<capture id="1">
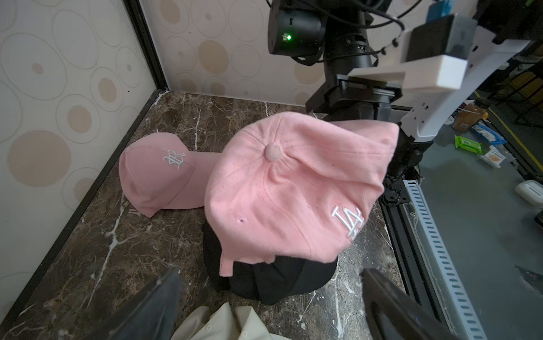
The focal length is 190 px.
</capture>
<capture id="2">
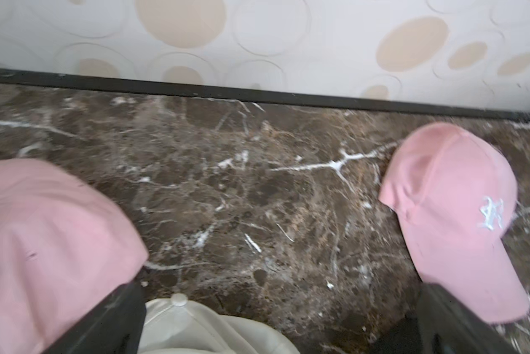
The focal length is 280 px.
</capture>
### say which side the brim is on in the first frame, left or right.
left

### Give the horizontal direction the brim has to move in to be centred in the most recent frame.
left

